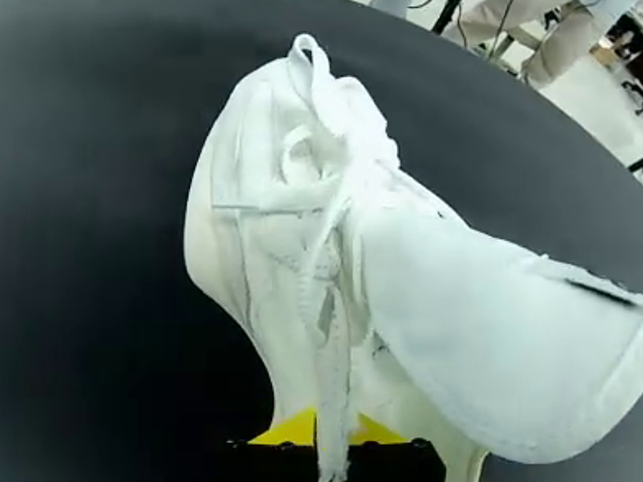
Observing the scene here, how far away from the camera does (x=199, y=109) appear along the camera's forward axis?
0.276 m

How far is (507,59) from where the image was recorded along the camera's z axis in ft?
5.320

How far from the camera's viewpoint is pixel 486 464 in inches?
8.64

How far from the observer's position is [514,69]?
159.2 cm

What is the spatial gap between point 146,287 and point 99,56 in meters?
0.273

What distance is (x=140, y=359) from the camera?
20.3 cm

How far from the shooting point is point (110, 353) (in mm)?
200

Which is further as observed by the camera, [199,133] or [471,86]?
[471,86]

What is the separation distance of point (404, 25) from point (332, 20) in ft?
0.322

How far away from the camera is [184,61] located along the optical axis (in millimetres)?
293

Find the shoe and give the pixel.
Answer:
(386, 268)

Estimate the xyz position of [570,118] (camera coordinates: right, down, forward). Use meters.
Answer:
(0.372, -0.197, 0.404)

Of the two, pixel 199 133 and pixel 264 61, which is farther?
pixel 264 61

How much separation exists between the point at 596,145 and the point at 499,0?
109.8 cm

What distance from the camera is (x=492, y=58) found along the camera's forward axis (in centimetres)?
154.6

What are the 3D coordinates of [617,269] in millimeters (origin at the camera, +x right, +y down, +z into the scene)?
(381, 25, 325)

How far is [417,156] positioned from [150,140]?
23.4cm

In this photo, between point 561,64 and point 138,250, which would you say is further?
point 561,64
